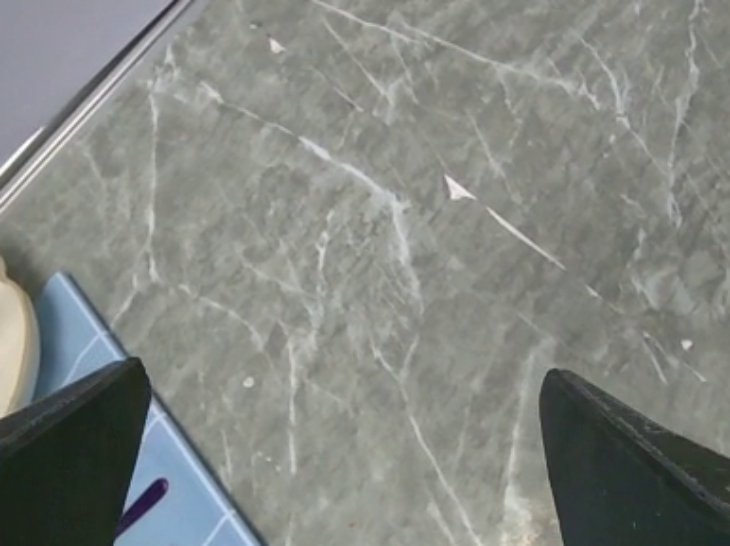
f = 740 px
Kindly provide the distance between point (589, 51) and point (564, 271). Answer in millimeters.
145
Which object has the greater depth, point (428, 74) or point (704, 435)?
point (428, 74)
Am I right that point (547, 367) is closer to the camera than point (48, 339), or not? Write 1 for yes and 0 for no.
1
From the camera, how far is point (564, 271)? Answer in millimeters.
418
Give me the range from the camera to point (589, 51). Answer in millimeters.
460
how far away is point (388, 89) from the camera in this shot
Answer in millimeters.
506
